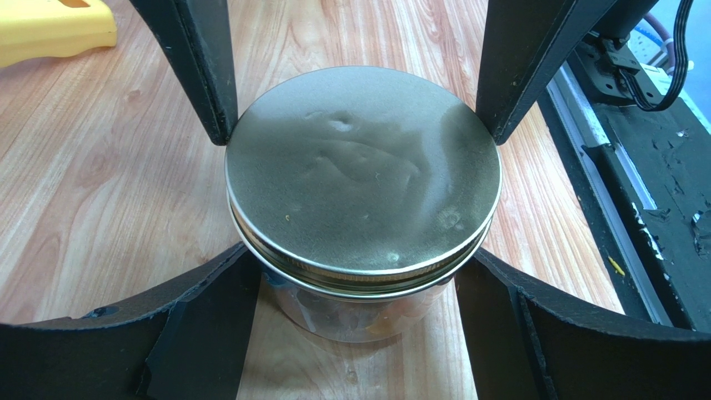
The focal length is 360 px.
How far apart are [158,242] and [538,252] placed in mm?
186

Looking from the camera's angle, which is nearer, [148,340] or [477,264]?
[148,340]

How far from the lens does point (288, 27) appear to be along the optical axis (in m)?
0.250

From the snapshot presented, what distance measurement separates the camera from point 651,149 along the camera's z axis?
0.265 m

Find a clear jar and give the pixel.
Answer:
(359,308)

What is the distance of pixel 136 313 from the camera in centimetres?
7.3

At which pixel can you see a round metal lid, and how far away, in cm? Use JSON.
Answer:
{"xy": [363, 171], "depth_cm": 10.1}

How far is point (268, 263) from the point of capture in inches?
3.75

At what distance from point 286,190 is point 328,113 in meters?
0.031

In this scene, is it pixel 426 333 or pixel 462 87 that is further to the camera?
pixel 462 87

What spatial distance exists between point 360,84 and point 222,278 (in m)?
0.075

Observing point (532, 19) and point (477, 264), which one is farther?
point (477, 264)

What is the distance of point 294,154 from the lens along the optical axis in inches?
4.06

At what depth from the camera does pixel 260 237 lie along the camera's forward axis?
0.293 feet

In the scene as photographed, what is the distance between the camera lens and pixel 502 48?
0.110 meters

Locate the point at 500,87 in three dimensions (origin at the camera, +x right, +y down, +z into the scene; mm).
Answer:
(44, -36, 112)

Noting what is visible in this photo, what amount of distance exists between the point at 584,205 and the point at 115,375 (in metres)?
0.274

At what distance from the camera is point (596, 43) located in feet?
1.056

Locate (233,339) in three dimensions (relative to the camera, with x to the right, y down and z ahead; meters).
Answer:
(-0.040, 0.043, 0.113)
